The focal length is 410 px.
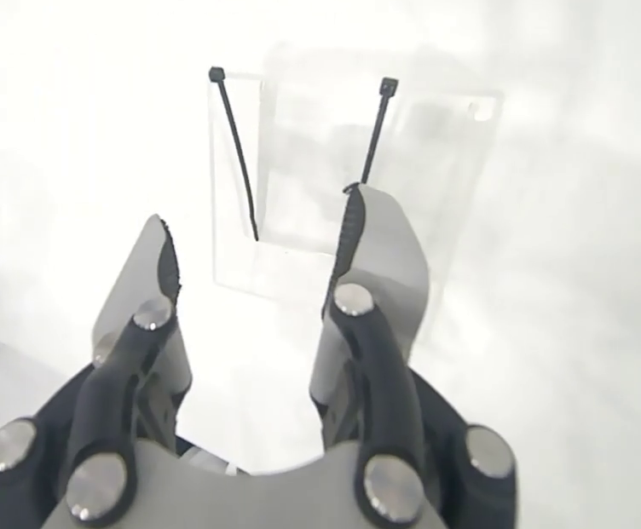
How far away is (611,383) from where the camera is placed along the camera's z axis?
0.197 meters

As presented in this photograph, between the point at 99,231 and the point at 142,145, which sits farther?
the point at 99,231

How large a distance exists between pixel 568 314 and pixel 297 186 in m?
0.127

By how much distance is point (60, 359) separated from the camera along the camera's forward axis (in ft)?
1.092

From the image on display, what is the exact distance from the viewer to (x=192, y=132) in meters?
0.182

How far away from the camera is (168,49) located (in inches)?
6.40

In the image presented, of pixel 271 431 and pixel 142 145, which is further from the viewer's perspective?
pixel 271 431

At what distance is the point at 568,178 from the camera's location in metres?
0.156

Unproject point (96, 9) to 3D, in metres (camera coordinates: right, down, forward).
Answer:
(-0.106, -0.124, 0.159)

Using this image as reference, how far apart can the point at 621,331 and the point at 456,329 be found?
0.060 m

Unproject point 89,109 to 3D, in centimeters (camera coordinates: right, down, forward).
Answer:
(-12.7, -8.7, 19.0)

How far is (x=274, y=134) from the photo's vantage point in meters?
0.172

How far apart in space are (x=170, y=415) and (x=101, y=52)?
0.185 meters

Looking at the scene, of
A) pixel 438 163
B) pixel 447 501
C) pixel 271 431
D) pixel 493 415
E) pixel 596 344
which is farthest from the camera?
pixel 271 431

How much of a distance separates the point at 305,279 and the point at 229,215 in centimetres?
5.3

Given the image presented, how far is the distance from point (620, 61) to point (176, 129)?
174mm

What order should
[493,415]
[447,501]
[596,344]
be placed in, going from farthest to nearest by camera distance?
[493,415] > [596,344] > [447,501]

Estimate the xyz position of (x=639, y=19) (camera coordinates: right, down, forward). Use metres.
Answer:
(0.096, -0.076, 0.126)

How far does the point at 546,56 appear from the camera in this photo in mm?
136

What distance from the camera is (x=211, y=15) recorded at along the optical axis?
0.494 ft

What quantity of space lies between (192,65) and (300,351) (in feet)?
0.548

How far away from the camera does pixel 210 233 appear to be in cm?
21.2

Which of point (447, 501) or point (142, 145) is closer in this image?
point (447, 501)
